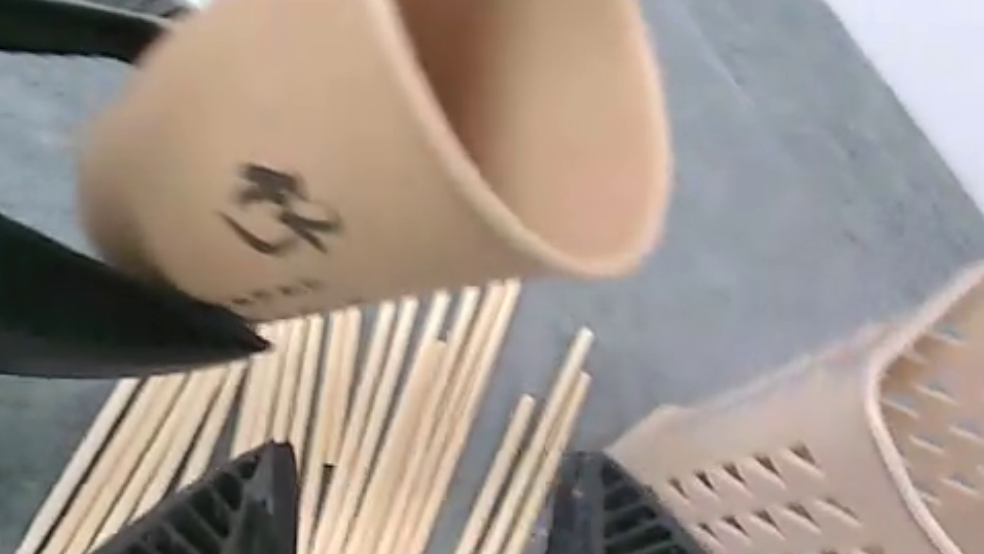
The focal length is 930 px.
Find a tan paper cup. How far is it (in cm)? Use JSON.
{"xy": [414, 104], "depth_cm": 9.9}
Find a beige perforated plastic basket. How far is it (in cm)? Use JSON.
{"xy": [838, 482], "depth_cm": 25.3}
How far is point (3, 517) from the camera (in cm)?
31.4
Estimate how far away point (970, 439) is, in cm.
28.7
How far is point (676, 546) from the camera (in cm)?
10.6
